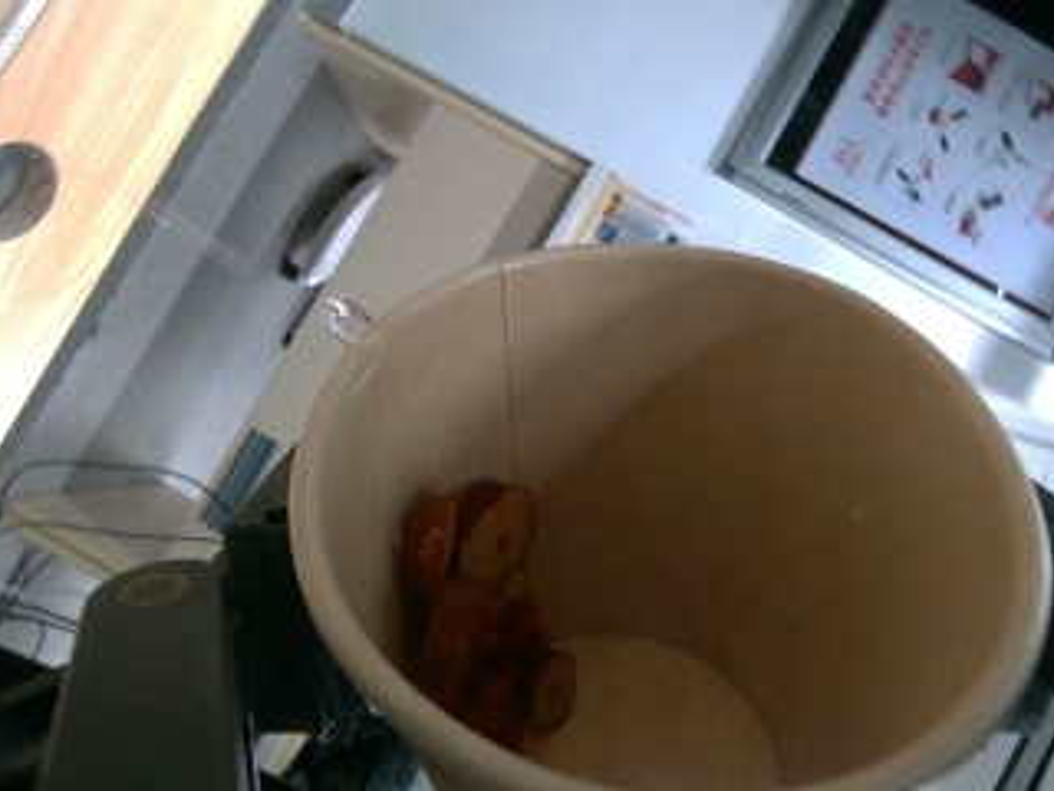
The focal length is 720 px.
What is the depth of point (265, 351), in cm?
207.1
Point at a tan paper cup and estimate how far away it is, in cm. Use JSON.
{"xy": [788, 561], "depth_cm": 11.2}
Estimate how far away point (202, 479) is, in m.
2.123
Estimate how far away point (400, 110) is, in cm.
165.3
